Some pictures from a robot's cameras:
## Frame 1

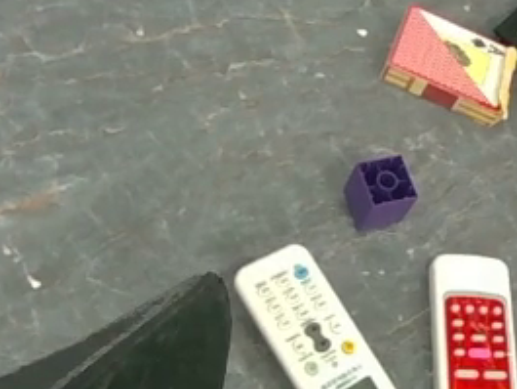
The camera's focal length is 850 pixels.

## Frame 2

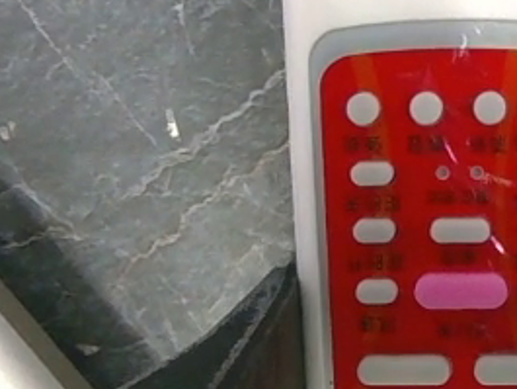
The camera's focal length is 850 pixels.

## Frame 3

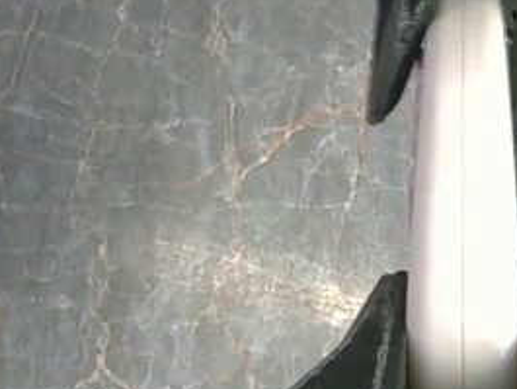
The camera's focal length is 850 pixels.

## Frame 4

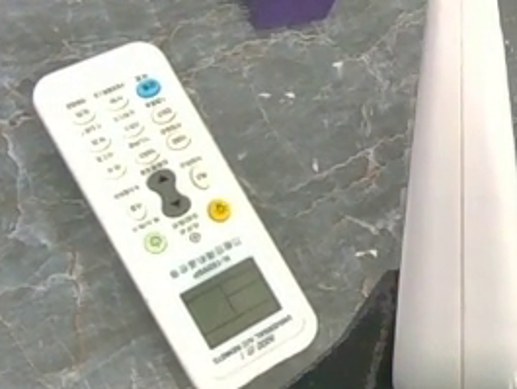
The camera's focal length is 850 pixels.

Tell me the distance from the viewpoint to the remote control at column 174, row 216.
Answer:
~31.9 cm
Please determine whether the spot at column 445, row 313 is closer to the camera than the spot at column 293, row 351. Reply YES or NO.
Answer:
YES
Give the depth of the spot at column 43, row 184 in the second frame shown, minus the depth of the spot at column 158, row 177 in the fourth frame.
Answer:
-15.6 cm
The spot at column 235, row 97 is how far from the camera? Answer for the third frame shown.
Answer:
~39.5 cm
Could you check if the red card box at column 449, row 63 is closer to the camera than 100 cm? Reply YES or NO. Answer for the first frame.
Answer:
YES
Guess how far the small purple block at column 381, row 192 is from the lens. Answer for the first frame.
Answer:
~53.1 cm
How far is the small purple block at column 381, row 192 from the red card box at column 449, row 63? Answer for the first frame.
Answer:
~13.9 cm
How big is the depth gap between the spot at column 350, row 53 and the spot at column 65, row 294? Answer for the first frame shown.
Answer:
~11.1 cm
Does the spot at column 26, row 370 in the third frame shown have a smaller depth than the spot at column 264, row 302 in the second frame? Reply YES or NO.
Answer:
NO
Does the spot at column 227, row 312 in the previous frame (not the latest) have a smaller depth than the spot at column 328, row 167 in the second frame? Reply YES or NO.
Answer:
NO
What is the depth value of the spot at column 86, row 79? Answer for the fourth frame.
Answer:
~32.9 cm
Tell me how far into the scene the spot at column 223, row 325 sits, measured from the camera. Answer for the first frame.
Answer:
~15.1 cm
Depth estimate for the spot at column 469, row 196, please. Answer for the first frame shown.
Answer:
~58.6 cm
